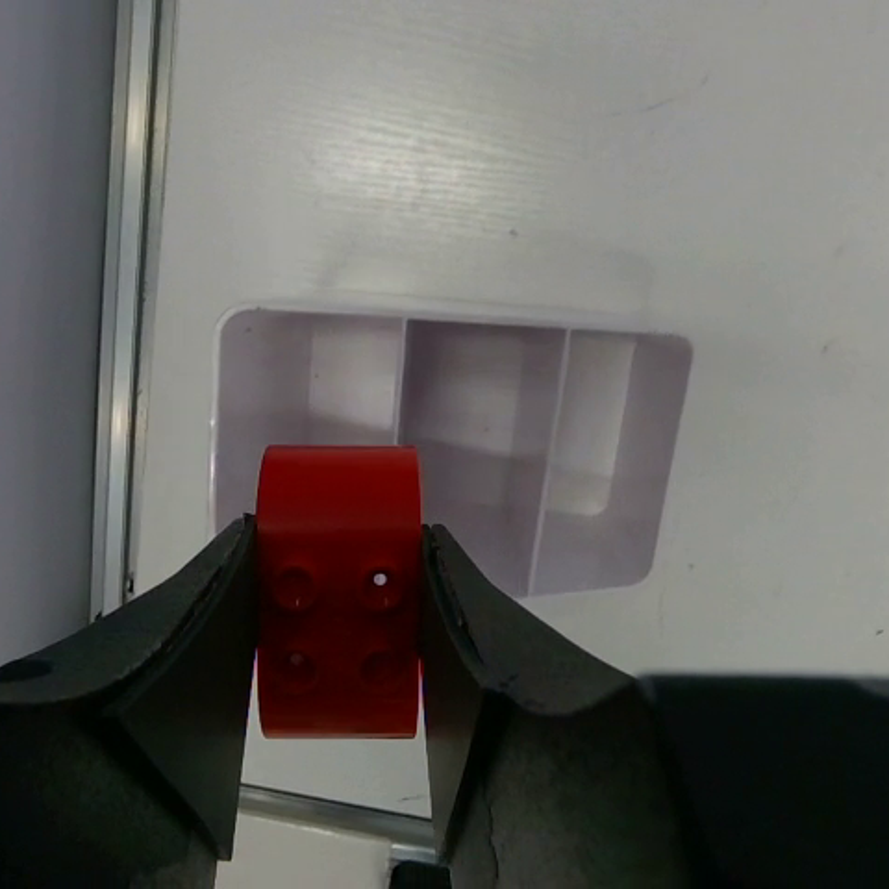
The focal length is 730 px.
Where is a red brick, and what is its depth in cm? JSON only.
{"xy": [339, 589], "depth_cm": 13.9}
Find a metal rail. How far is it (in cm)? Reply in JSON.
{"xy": [132, 278], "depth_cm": 33.4}
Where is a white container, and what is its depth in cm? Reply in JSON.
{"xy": [662, 458], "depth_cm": 26.3}
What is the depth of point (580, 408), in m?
0.32
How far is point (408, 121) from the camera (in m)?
0.29
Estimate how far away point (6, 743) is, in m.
0.05
